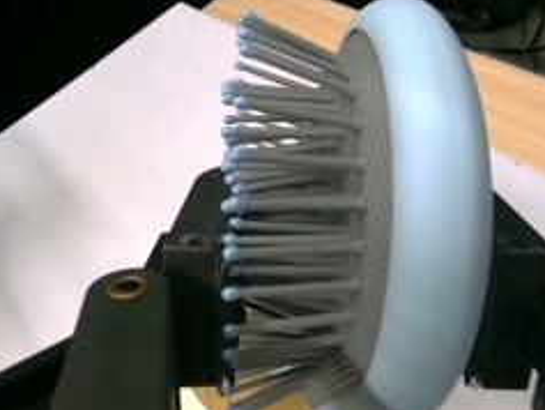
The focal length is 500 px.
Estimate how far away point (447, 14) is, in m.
1.412
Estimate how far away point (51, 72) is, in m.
1.059
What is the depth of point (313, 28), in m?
0.503
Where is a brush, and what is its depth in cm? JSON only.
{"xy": [357, 206], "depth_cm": 7.6}
